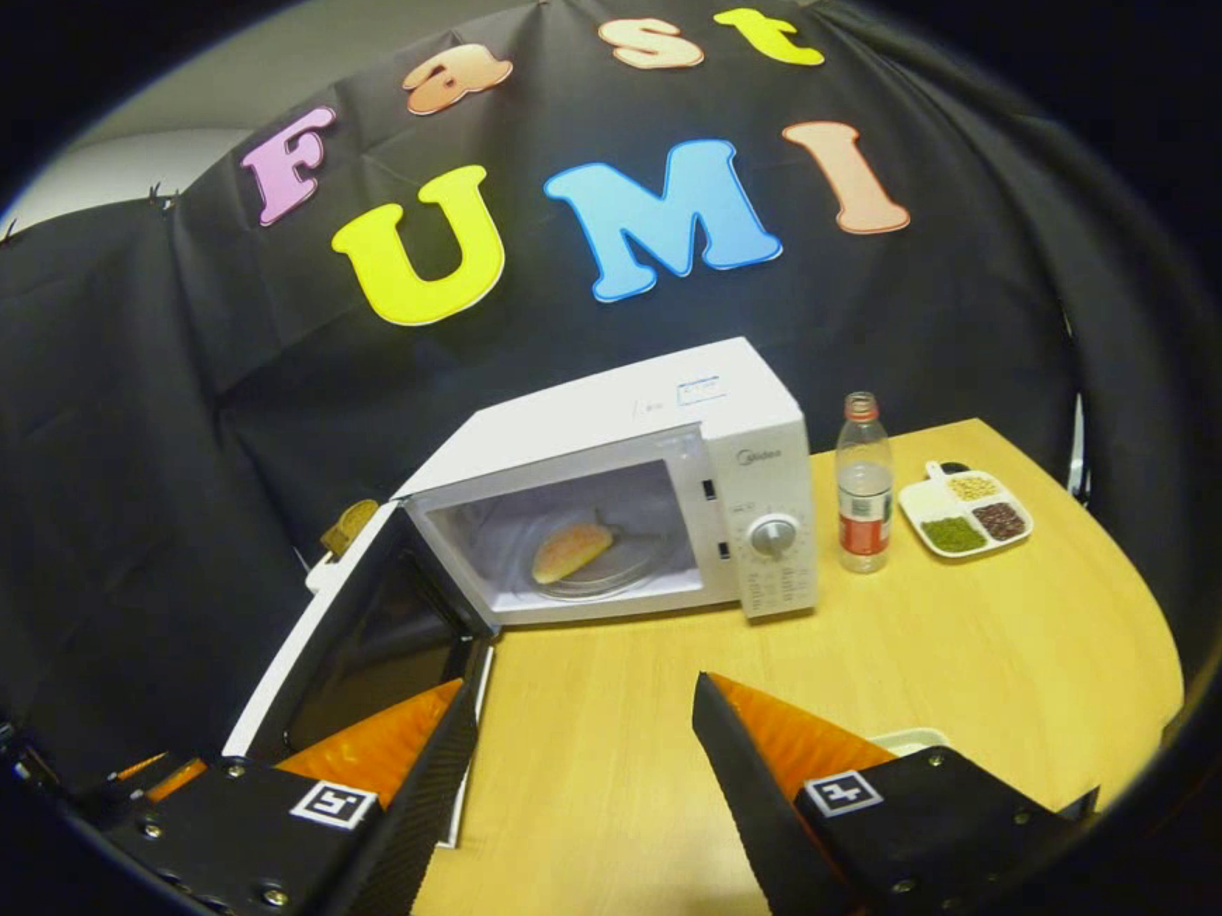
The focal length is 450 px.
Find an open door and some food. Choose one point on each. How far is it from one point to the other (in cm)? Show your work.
Open door: at (365, 645), depth ≈ 32.2 cm
Food: at (572, 550), depth ≈ 59.0 cm
Difference in the image plane ≈ 17.8 cm
Depth difference = 59.0 - 32.2 = 26.8 cm
Total distance = sqrt(difference in the image plane^2 + depth difference^2) = sqrt(17.8^2 + 26.8^2) = 32.2 cm
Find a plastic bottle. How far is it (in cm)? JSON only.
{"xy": [864, 483], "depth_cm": 37.1}
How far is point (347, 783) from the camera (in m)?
0.08
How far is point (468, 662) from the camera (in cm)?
46.5
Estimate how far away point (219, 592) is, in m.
0.80
